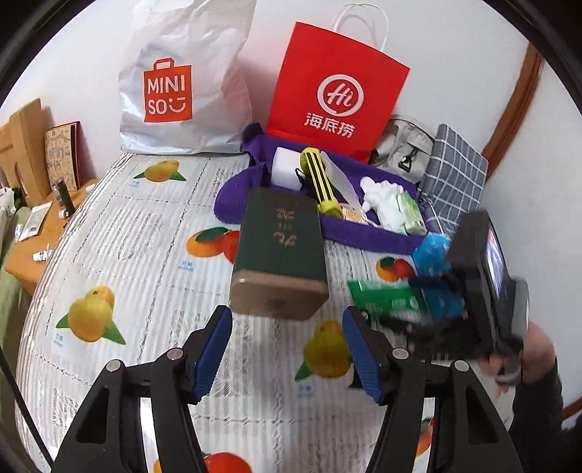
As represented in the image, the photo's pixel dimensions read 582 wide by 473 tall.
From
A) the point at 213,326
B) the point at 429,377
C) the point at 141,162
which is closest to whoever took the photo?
the point at 429,377

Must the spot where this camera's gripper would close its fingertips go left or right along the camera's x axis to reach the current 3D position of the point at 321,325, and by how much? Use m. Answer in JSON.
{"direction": "right", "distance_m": 0.035}

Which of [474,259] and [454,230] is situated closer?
[474,259]

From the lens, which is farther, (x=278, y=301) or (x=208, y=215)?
(x=208, y=215)

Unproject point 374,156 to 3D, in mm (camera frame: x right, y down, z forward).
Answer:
(198, -220, 450)

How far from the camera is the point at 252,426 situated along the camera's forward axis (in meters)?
0.14

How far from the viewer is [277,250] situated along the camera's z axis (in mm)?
185

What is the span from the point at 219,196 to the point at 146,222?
0.10 metres

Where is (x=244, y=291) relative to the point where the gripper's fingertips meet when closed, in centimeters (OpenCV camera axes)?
(-3.3, -0.4, 4.1)

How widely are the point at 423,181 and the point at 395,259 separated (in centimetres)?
24.4

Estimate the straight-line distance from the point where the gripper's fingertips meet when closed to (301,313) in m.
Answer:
0.08

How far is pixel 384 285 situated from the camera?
0.28 m

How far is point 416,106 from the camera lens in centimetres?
42.0

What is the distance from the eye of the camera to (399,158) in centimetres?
42.9

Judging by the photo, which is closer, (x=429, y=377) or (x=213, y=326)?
(x=429, y=377)

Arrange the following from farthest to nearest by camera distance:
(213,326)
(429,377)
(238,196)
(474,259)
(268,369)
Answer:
(238,196) > (268,369) > (474,259) > (213,326) > (429,377)

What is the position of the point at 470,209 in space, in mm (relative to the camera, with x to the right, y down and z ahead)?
(500, -119, 453)

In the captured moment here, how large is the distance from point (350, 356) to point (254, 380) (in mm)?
100

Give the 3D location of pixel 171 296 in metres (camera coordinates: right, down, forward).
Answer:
(-0.114, 0.042, 0.196)

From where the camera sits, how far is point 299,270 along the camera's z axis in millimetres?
179

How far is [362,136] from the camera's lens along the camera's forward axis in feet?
1.26

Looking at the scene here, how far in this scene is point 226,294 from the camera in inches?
8.47

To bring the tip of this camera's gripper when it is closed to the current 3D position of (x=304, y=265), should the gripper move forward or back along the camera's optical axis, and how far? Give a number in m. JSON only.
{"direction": "forward", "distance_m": 0.053}

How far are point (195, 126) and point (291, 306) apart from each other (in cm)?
29.4

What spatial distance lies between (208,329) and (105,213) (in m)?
0.27

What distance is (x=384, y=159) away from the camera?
445mm

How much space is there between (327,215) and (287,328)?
0.470ft
